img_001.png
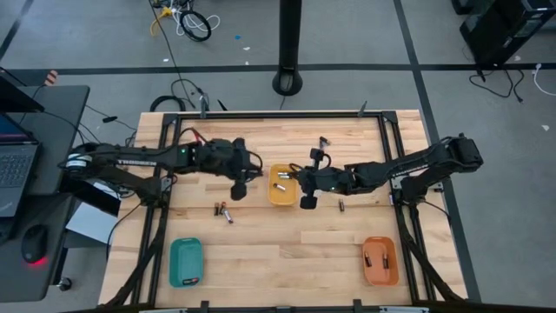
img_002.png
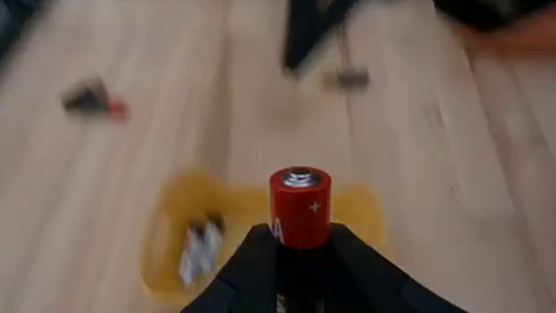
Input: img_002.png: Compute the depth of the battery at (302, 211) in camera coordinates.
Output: 3.5 inches
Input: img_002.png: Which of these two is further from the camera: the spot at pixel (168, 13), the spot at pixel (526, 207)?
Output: the spot at pixel (168, 13)
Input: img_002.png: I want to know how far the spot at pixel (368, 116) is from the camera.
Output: 16.1 inches
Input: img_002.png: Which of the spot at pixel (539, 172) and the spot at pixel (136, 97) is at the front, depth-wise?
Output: the spot at pixel (539, 172)
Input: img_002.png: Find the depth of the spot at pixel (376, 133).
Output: 15.5 inches
